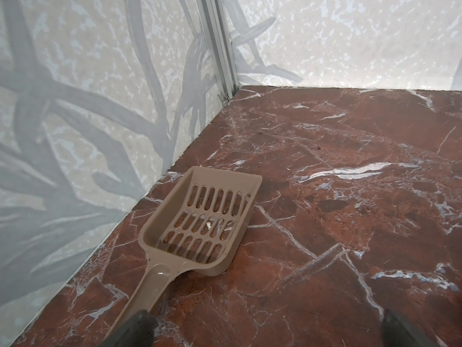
Forward distance along the gripper's axis, fingertips to the brown slotted scoop seen at column 191, row 233?
A) 50.5 centimeters B) 11.8 centimeters C) 24.4 centimeters
Answer: B) 11.8 centimeters
Tell me whether the brown slotted scoop seen at column 191, row 233 is left or right of the end effector.
A) left B) right
Answer: A) left
